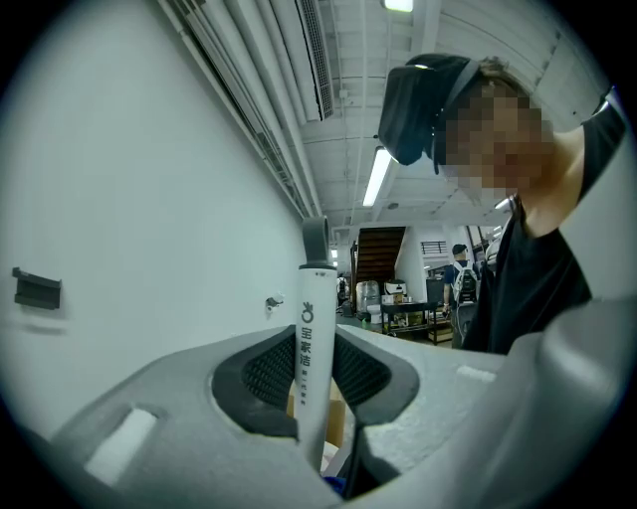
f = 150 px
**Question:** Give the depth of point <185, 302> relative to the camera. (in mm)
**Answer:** About 667 mm.

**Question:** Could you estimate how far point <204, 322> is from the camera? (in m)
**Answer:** About 0.775 m.

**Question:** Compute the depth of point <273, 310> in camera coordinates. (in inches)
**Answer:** About 64.6 in.

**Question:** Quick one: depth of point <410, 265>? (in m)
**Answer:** About 3.628 m.

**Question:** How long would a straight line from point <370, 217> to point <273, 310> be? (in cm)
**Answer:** About 306.1 cm.

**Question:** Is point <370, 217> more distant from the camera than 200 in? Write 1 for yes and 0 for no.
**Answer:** 0

